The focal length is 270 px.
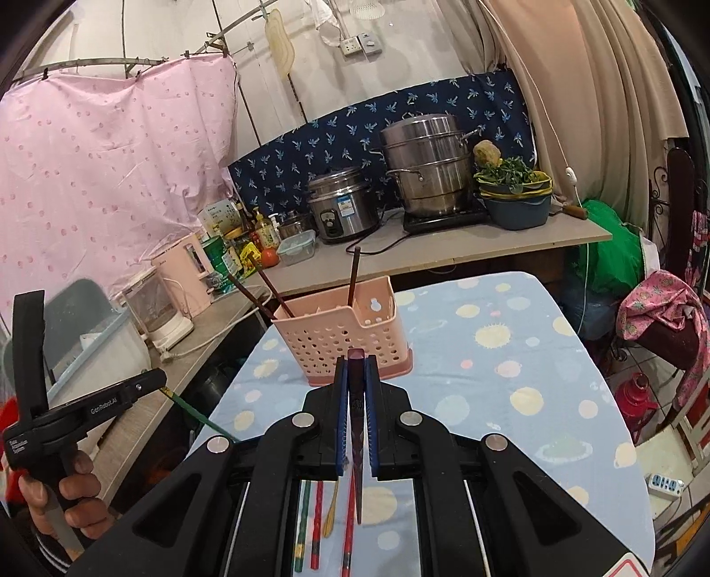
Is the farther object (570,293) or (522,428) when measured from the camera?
(570,293)

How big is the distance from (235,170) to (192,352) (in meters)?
1.05

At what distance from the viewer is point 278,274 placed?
95.9 cm

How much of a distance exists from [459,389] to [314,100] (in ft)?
4.41

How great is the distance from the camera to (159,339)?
2.126ft

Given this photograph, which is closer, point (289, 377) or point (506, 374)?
point (506, 374)

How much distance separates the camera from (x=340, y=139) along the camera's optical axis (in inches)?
41.63

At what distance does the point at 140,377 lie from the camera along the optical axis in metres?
0.17

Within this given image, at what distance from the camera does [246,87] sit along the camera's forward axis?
105.0cm

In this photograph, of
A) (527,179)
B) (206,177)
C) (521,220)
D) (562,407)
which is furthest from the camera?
(206,177)

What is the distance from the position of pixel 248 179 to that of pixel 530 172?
4.129 feet

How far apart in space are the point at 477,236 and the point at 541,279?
0.27 metres

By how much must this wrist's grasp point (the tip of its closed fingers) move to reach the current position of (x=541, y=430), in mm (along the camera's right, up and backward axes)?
(220, -122, -117)

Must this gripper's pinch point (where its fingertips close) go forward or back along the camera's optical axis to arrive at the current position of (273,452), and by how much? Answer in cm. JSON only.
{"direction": "back", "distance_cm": 6.9}

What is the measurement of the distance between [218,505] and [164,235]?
112.1 cm

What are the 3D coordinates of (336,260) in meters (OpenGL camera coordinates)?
(-0.065, 0.121, -0.878)

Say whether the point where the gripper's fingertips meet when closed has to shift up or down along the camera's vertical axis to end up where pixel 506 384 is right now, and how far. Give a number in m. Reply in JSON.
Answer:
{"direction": "down", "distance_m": 0.082}

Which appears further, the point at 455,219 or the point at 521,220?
the point at 455,219

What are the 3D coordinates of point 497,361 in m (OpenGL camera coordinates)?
(0.211, -0.094, -0.369)

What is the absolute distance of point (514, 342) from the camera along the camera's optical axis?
38.6 cm

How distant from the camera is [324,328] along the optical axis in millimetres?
390

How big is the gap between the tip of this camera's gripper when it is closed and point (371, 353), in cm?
28.3

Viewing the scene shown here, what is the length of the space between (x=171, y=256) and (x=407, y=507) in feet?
2.87

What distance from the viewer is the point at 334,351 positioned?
1.349 feet

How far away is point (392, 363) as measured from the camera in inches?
16.35

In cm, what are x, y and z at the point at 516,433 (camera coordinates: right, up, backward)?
(19.0, -16.1, -25.9)

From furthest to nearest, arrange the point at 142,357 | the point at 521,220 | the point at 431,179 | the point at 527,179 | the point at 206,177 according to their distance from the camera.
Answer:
1. the point at 206,177
2. the point at 431,179
3. the point at 521,220
4. the point at 527,179
5. the point at 142,357
